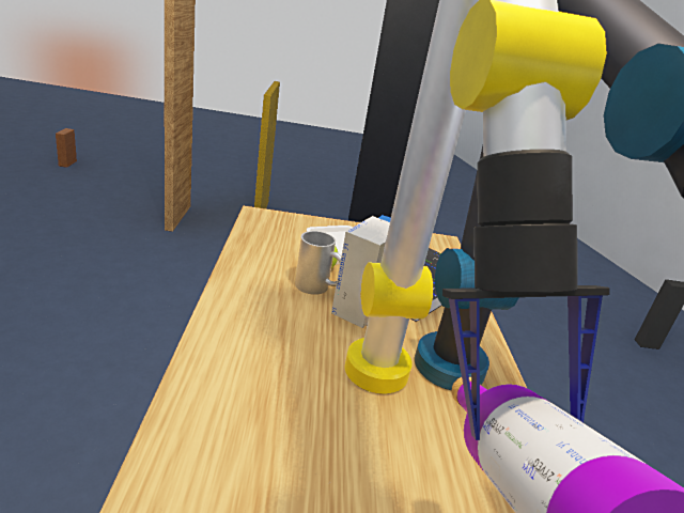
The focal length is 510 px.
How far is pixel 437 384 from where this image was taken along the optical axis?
0.795m

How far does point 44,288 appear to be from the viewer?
7.148ft

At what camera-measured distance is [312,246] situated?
93.5 cm

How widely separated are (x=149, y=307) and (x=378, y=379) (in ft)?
5.479

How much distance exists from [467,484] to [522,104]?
0.483m

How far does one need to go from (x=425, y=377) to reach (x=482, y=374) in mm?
87

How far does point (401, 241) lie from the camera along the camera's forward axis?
0.671m

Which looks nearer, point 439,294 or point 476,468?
point 476,468

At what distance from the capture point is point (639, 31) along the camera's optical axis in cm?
45.4

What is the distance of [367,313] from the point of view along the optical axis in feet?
2.367

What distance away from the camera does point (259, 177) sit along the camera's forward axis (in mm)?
2847

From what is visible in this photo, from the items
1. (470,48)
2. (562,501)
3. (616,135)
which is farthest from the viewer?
(616,135)

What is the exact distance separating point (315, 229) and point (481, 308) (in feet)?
1.813

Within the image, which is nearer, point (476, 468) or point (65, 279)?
point (476, 468)

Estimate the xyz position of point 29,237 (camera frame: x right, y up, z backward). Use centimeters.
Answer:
(-153.1, 9.2, -252.2)

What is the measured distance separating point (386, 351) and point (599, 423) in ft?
5.257

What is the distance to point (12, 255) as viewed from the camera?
2357mm

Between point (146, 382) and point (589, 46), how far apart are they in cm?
176.5

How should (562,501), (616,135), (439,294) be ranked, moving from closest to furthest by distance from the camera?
1. (562,501)
2. (616,135)
3. (439,294)

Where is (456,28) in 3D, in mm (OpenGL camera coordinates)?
(122, 243, -548)

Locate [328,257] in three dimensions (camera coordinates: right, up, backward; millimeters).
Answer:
(-25, -1, -954)

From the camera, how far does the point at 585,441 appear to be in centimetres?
30.4

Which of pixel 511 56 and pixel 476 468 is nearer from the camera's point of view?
pixel 511 56
